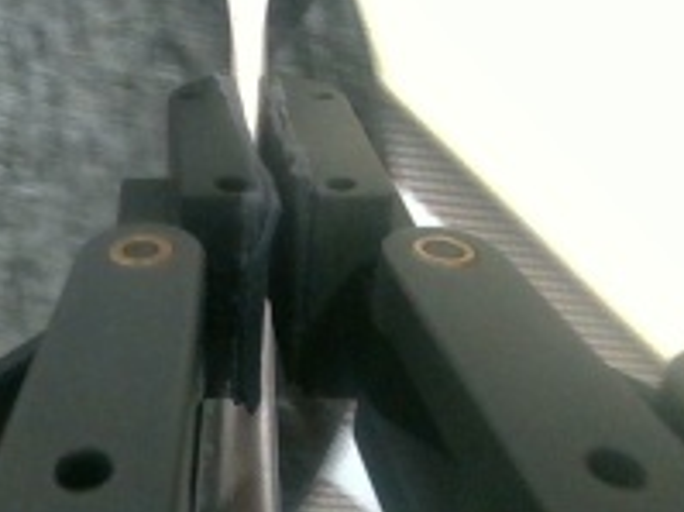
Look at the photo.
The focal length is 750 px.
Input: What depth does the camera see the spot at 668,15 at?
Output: 170 millimeters
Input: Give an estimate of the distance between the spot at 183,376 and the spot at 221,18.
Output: 86 millimeters
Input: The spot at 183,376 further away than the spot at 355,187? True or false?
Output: False
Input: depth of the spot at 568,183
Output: 168 millimeters
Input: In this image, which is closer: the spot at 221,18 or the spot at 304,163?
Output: The spot at 304,163
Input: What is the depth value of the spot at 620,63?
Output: 168 millimeters
